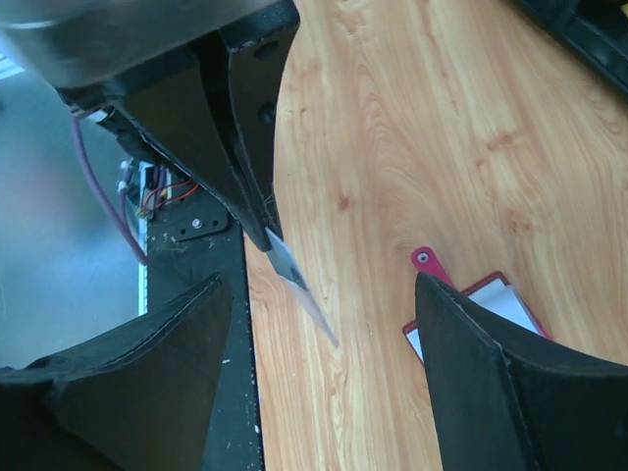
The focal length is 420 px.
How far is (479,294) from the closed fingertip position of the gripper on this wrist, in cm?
26.0

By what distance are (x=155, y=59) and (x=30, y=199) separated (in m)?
0.588

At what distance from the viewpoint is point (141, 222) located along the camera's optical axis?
1.651 ft

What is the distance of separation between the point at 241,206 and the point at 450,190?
0.296 meters

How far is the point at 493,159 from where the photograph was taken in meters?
0.410

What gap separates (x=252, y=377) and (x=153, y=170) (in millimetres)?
280

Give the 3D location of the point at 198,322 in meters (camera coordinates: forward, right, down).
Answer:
(0.111, -0.030, 0.023)

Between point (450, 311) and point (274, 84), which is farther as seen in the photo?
point (274, 84)

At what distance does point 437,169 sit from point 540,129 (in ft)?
0.347

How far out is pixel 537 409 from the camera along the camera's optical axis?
6.1cm

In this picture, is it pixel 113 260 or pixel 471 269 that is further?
pixel 113 260

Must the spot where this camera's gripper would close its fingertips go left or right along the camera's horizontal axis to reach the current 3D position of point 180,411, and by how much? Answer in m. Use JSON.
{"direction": "left", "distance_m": 0.028}

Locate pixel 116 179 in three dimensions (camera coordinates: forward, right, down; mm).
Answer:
(535, -249, -71)

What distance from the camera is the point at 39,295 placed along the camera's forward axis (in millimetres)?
518

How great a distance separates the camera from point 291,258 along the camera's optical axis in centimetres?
19.2

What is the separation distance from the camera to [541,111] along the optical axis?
410 mm

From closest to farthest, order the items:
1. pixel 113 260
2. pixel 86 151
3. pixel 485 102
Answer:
pixel 485 102, pixel 113 260, pixel 86 151

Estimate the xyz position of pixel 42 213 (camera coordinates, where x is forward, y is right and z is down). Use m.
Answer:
(0.559, -0.358, -0.029)

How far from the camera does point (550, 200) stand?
0.383m

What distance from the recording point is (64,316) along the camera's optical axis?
1.632 ft

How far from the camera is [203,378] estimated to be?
0.380 feet

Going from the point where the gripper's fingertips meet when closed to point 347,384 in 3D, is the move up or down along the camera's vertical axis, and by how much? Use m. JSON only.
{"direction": "down", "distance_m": 0.120}

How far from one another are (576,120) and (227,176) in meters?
0.386

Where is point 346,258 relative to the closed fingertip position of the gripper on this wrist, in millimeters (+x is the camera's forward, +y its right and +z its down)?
(274, 36, 6)

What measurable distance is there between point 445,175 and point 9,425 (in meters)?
0.414

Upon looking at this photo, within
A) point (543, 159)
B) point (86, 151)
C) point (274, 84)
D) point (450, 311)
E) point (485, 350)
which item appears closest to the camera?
point (485, 350)

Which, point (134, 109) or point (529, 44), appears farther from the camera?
point (529, 44)
